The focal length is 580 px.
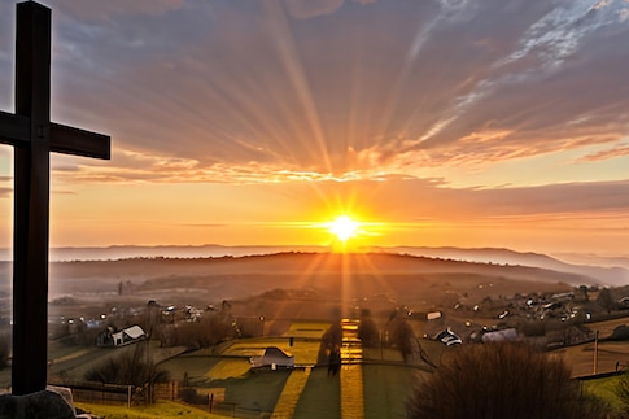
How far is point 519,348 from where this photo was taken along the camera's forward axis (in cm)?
3498

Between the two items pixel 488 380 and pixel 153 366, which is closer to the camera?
pixel 488 380

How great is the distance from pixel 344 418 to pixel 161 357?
26181mm

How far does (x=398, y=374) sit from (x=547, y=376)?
22.0 metres

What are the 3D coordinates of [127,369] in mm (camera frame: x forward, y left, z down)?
(41308, 13534, 11578)

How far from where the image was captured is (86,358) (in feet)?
172

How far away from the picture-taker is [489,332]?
6550cm

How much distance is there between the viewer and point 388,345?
64.8m

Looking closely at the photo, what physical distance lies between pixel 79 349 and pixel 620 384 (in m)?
50.9

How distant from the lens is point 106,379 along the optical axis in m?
39.7

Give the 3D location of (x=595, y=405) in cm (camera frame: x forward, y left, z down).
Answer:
(3308, -1597, 1114)

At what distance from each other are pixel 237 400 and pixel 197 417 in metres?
20.3

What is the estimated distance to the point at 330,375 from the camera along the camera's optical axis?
173ft

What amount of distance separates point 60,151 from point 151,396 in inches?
885

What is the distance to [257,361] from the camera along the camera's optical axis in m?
57.0

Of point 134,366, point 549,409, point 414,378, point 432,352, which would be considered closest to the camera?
point 549,409

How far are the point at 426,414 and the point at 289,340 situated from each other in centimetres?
3735

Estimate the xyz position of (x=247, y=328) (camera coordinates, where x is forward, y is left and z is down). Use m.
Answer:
(77.52, 9.11, 16.15)

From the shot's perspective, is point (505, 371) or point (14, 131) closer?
point (14, 131)

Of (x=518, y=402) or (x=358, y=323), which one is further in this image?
(x=358, y=323)

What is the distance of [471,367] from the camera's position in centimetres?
3249

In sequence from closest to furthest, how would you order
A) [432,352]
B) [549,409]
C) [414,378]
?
[549,409], [414,378], [432,352]

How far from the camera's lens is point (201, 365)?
57.0 meters
